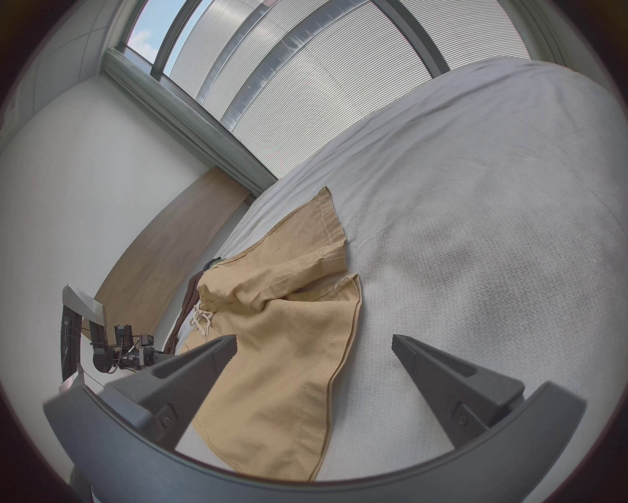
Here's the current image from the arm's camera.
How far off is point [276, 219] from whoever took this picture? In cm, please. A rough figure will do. Around 48 cm.
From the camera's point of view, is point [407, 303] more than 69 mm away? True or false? True.
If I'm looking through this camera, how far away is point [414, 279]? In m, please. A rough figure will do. About 0.11 m.
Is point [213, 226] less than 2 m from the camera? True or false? True.
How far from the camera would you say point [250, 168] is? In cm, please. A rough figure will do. Roughly 122 cm from the viewpoint.
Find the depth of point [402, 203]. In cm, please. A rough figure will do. Point [402, 203] sits about 16 cm away.
